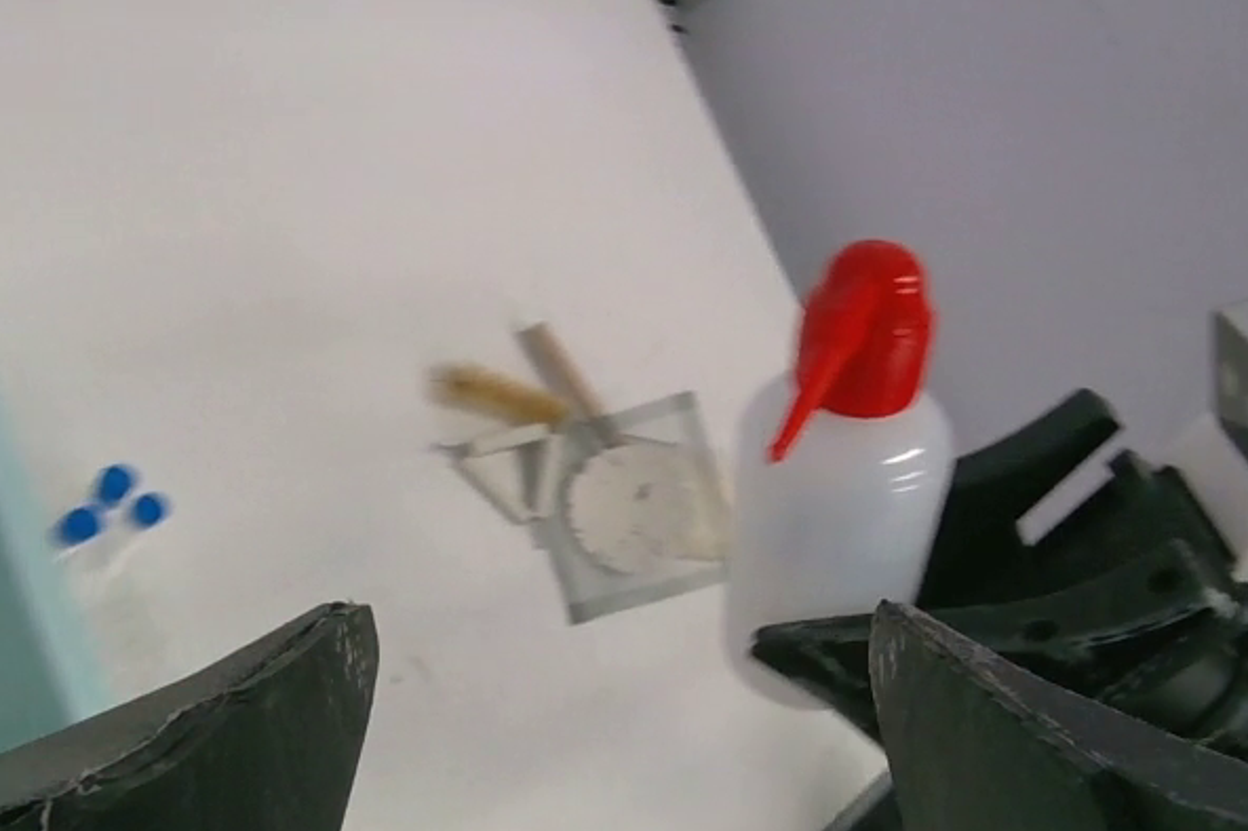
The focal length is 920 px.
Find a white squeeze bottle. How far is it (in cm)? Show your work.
Pixel: (842, 460)
Opposite edges: (739, 452), (946, 494)
Apparent size = sqrt((946 - 739)^2 + (494 - 452)^2) = 211 px
Actual size: about 5.7 cm
Distance = focal length * actual size / apparent size = 920 * 5.7 / 211 = 24.9 cm
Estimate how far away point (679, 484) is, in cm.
60.1
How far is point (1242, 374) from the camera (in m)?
0.251
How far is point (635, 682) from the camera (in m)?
0.589
